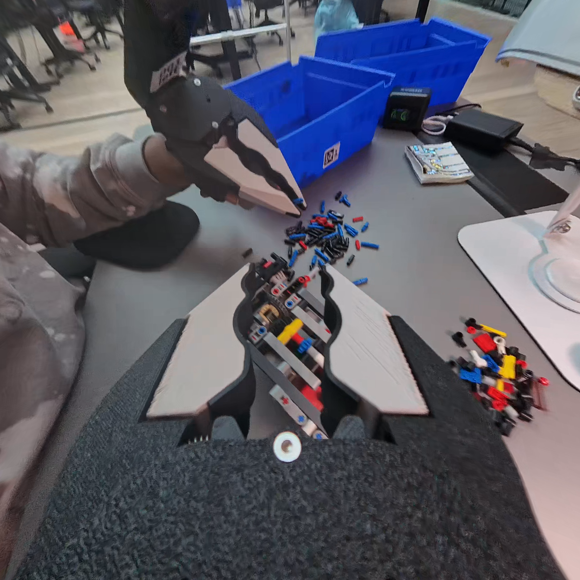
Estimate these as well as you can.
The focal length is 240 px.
Question: Which is the more faraway one, the spot at (382, 233) or the spot at (409, 296)?
Answer: the spot at (382, 233)

Question: Is the spot at (96, 282) more than 150 mm from where the picture was taken? Yes or no?
Answer: yes

Question: Please report the distance between the lens and the spot at (369, 118). [mm]
Answer: about 420 mm

Question: is the spot at (14, 151) closer than 160 mm to the camera
Yes or no?
Answer: no

Question: Estimate how far from the lens the spot at (291, 284) is. [mm]
Answer: about 208 mm

Question: How distant is the spot at (369, 118) from the spot at (291, 284) (mm)?
Answer: about 384 mm

Question: what depth is the spot at (172, 285) at
[mm]
Answer: about 317 mm

